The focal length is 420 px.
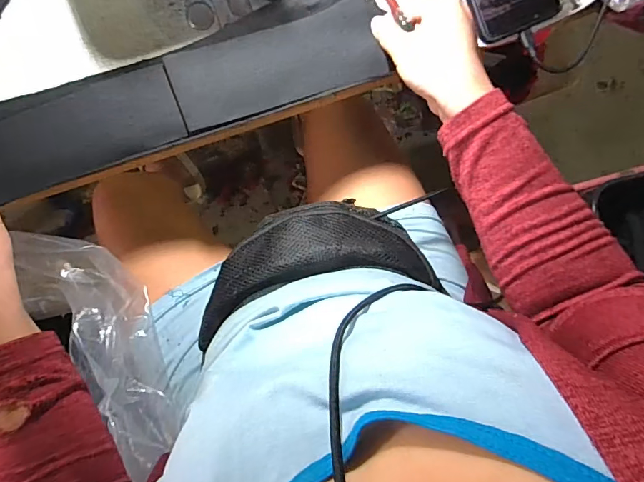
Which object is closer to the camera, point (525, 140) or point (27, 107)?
point (525, 140)

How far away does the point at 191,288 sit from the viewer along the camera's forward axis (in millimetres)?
497

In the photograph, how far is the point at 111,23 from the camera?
37.4cm

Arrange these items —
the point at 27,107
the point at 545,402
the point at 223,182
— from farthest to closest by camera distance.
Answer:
1. the point at 223,182
2. the point at 27,107
3. the point at 545,402

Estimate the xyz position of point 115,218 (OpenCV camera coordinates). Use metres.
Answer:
(-0.274, -0.030, 0.547)

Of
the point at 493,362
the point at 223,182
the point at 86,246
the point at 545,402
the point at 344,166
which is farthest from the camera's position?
the point at 223,182

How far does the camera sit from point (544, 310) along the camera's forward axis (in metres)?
0.342

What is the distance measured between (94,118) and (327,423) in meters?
0.332

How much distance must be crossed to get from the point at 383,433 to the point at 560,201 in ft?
0.734

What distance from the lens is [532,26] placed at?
395 millimetres

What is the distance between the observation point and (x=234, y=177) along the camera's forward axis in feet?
3.581

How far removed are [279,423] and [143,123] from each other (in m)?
0.292

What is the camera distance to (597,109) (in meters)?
1.303

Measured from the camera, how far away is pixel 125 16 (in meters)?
0.376

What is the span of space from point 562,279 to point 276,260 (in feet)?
0.827

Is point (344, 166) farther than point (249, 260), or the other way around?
point (344, 166)

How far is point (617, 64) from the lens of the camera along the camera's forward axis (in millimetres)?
1252

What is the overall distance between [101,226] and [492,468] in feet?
1.736

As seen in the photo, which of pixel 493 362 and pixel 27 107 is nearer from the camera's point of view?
pixel 493 362

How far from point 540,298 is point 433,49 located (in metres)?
0.214

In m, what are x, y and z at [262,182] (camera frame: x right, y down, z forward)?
(-0.159, -0.154, 1.110)

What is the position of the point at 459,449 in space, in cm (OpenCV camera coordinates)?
(6.5, 9.9, 20.0)

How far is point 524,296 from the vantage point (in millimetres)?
347
